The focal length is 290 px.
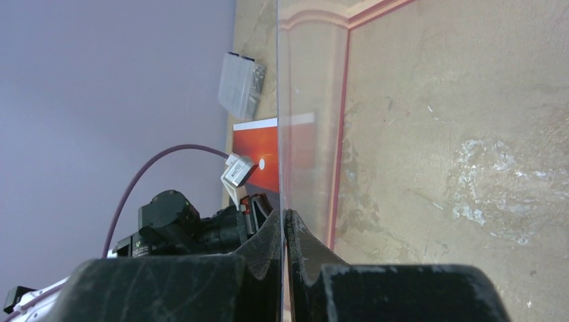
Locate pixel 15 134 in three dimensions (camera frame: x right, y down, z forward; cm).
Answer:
(-62.9, -7.0, 65.9)

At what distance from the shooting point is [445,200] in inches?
11.08

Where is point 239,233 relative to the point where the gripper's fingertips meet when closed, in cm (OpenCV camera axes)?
(-6.7, 6.7, 25.3)

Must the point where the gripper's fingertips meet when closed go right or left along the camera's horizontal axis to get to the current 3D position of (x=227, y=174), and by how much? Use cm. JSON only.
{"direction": "left", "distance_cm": 8.5}

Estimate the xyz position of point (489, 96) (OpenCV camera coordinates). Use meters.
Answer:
(0.173, -0.059, 0.250)

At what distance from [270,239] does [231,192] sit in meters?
0.323

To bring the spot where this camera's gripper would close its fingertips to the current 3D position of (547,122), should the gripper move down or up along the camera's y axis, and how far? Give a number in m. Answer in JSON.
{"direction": "up", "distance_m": 0.058}

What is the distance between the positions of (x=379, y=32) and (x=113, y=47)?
0.687m

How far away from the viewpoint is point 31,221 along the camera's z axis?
68.9cm

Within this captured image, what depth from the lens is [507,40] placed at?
239 mm

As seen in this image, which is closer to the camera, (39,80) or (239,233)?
(239,233)

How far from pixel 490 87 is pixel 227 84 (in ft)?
2.037

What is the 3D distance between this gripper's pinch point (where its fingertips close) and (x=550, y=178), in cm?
20.5

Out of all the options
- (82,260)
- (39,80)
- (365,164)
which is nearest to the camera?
(365,164)

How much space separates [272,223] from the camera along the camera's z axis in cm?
11.7

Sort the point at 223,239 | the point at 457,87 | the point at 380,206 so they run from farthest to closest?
the point at 223,239 > the point at 380,206 > the point at 457,87

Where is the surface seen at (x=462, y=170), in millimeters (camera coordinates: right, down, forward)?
(160, 5, 268)

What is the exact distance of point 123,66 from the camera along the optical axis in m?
0.749

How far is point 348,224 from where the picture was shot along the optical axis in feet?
1.311

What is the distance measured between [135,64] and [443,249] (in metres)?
0.813

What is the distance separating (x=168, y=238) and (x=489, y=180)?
37.1 centimetres

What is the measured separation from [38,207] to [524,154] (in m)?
0.923

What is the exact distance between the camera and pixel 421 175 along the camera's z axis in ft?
1.004

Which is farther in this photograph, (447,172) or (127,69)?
(127,69)

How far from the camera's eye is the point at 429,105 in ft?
0.986

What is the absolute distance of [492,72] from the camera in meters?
0.248

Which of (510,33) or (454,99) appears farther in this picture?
(454,99)
